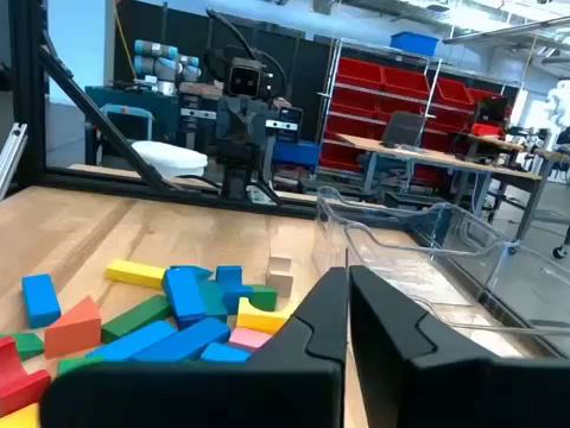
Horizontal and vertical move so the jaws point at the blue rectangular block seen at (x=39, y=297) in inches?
10.6 in to the left, then 5.9 in down

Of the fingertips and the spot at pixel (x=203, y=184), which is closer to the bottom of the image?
The fingertips

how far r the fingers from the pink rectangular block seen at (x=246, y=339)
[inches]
11.2 in

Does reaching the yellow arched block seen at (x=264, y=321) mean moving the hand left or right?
Left

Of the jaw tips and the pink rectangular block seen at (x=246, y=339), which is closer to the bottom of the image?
The pink rectangular block seen at (x=246, y=339)

